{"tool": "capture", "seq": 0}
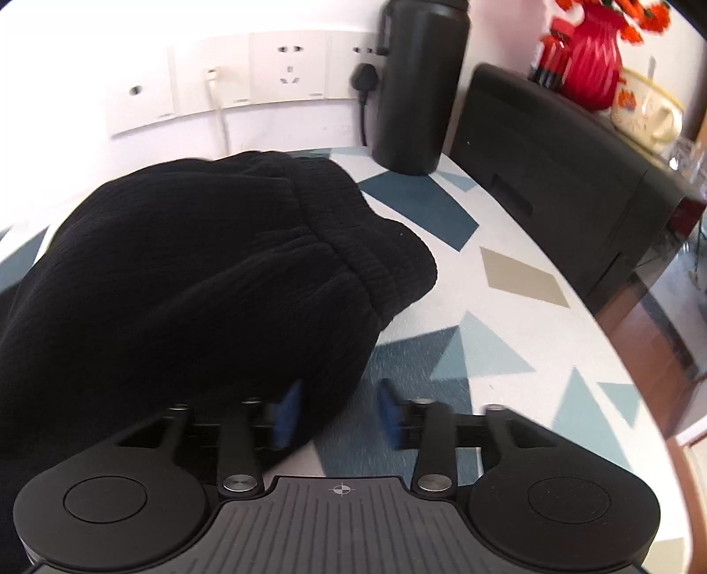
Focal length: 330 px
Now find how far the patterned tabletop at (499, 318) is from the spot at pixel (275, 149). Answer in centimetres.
31.8 centimeters
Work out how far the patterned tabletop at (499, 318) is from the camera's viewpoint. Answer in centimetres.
25.2 centimeters
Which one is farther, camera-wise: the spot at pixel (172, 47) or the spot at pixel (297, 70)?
the spot at pixel (297, 70)
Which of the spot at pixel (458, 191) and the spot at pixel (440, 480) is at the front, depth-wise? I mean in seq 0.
the spot at pixel (440, 480)
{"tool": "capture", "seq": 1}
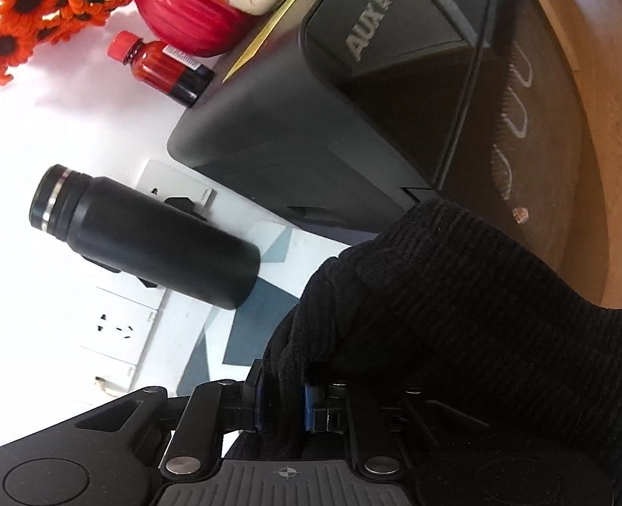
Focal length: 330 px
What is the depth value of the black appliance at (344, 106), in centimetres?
12.0 centimeters
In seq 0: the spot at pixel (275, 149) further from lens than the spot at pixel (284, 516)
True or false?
true
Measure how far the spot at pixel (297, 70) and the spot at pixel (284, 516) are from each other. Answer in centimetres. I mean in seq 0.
39.4 centimeters
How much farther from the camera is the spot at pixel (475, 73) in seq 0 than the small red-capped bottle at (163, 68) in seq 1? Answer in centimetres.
7.3 centimeters
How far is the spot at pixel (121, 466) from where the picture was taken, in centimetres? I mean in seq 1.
4.6 centimeters
